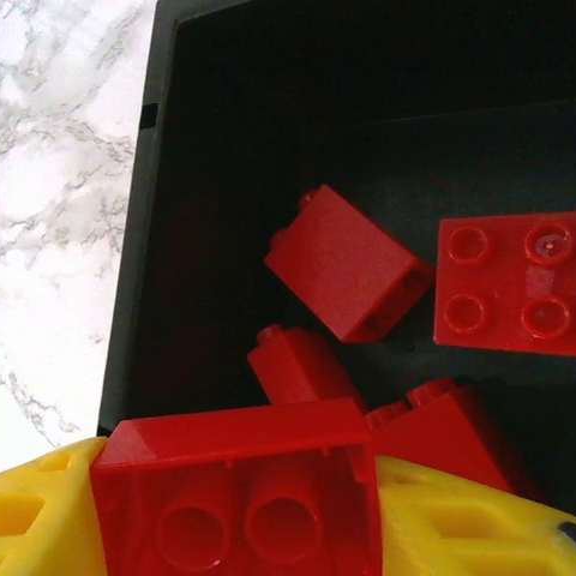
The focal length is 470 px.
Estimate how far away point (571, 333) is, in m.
0.099
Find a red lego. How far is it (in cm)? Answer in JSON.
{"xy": [238, 462], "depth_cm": 8.1}
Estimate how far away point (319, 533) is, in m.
0.074
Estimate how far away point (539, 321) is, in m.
0.103
